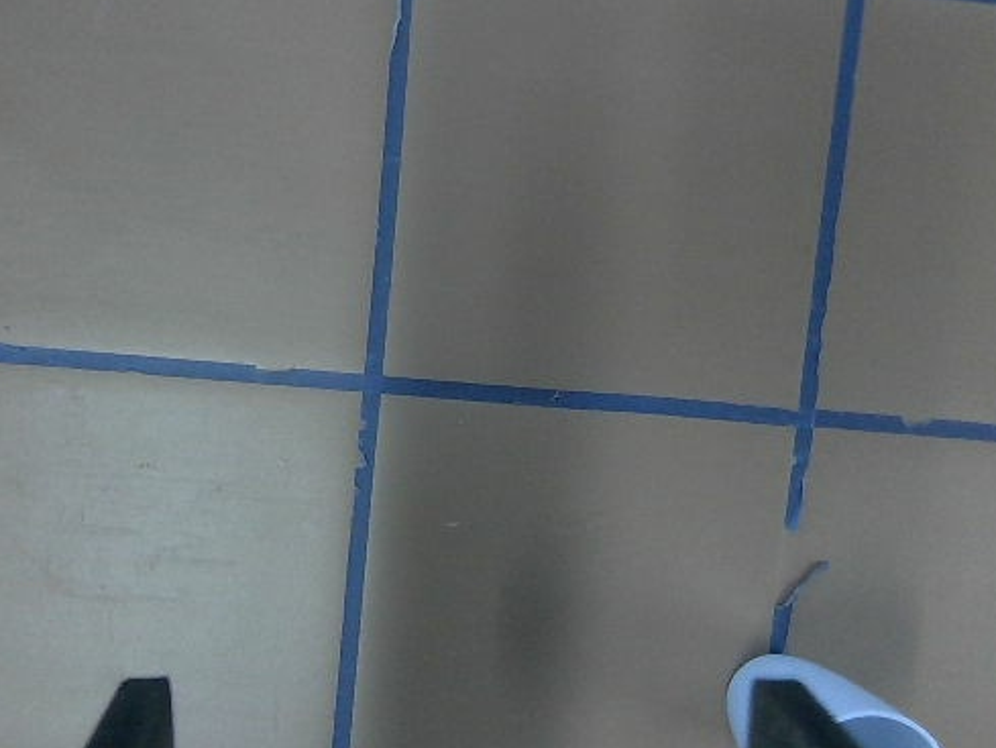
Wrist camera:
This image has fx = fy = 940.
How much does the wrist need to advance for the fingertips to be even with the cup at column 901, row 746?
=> The cup at column 901, row 746 is 27.7 centimetres ahead.
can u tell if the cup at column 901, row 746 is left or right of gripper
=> Right for the cup at column 901, row 746.
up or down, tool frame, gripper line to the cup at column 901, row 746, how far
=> Roughly 15.8 centimetres down.
